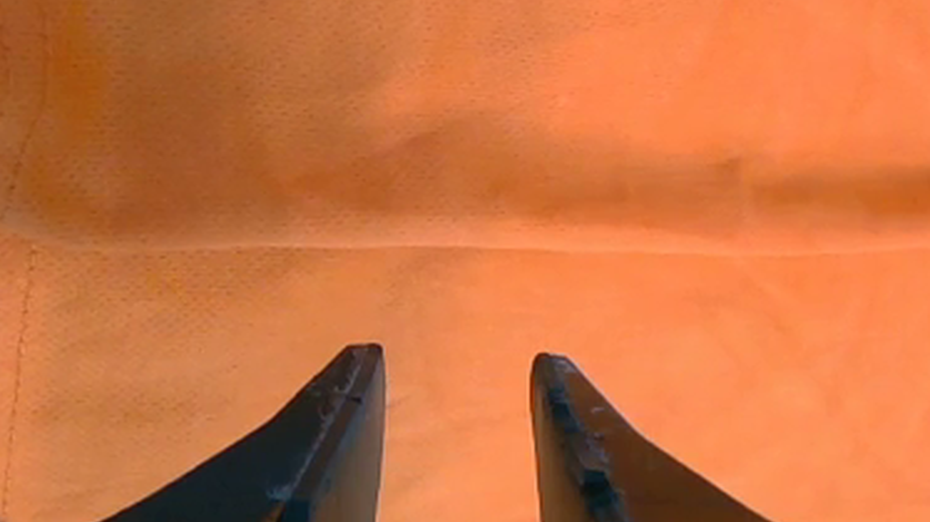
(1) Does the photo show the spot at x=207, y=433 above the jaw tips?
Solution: No.
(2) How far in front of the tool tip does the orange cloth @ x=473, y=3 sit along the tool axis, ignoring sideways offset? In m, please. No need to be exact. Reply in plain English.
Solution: About 0.07 m along the axis.
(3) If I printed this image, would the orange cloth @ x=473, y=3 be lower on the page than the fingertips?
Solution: No.
